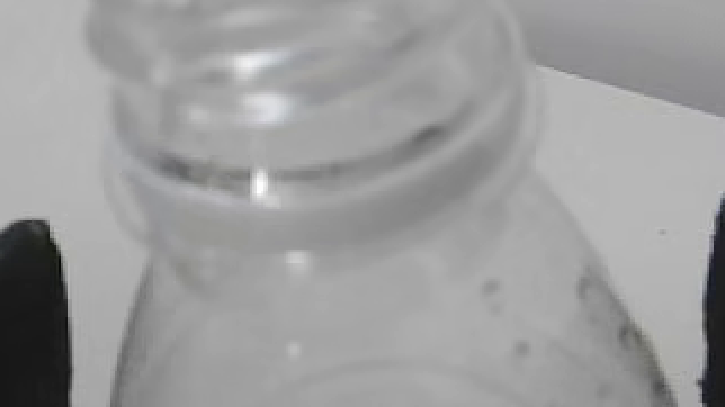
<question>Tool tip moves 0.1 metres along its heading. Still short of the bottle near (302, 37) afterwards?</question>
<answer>Yep</answer>
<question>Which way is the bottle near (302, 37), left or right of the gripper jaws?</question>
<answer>left</answer>
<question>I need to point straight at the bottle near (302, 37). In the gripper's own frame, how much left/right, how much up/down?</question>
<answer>Left by 0.025 metres, down by 0.088 metres</answer>
